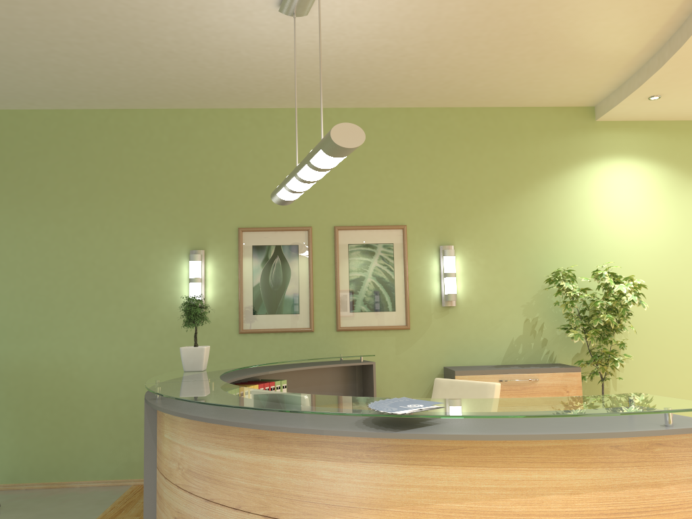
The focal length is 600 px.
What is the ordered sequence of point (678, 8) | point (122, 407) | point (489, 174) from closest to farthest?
point (678, 8), point (122, 407), point (489, 174)

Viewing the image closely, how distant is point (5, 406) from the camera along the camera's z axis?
213 inches

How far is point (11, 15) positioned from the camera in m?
3.97

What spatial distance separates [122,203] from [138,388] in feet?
5.71

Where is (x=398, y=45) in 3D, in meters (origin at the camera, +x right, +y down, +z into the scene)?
(0.40, -1.62, 4.55)

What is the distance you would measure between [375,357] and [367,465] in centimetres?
361

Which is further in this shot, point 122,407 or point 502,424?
point 122,407

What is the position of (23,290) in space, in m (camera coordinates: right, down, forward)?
(-2.98, 0.28, 5.53)

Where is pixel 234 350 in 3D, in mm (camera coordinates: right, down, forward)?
(-1040, 846, 5575)

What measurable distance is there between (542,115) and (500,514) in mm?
4846

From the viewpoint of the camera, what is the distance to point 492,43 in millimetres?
4553

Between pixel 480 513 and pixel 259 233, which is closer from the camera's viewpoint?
pixel 480 513

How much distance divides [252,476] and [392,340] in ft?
11.4

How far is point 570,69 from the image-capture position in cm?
508

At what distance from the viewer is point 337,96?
18.2 feet

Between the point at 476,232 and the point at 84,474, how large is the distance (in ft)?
14.0

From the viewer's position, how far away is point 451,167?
5.86m

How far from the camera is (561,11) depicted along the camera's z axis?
13.4ft

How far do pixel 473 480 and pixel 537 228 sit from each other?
4.28m

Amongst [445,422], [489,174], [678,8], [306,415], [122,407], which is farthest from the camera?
[489,174]

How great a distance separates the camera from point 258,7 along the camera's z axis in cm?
395

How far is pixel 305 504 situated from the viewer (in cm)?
213

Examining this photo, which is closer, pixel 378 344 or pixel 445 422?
pixel 445 422
